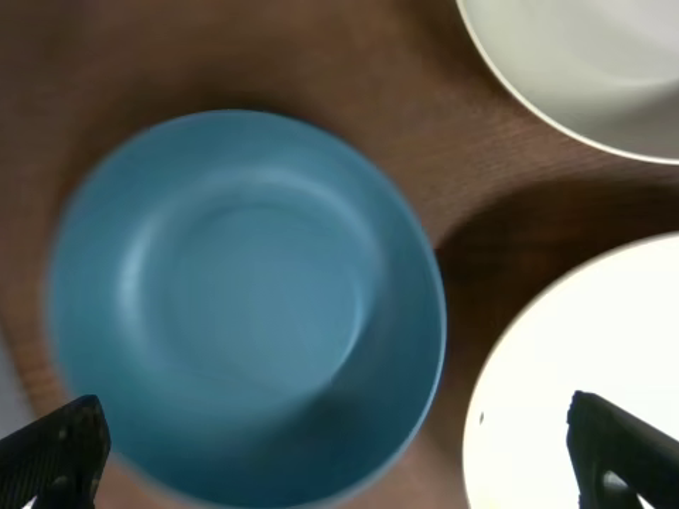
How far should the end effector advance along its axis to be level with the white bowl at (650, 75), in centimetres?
about 16.9 centimetres

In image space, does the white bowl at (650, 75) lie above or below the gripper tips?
above

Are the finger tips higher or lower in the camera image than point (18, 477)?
higher

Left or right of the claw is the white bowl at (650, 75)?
right

